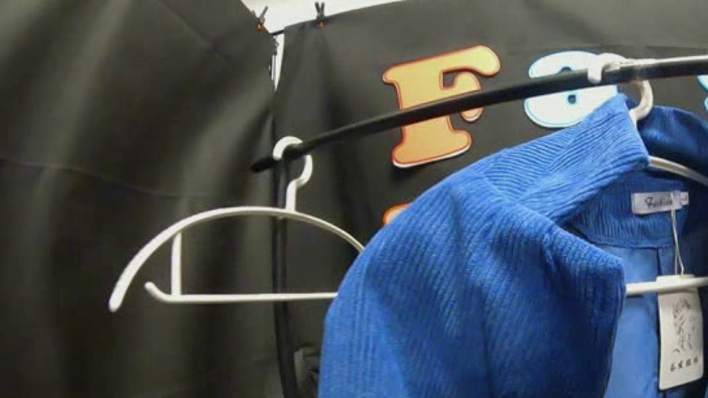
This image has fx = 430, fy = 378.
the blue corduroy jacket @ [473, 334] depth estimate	16.0 cm
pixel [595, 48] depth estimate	80.7 cm
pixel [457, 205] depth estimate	18.7 cm
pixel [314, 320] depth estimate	92.7 cm
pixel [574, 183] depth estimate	15.9 cm
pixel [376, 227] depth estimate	90.8 cm
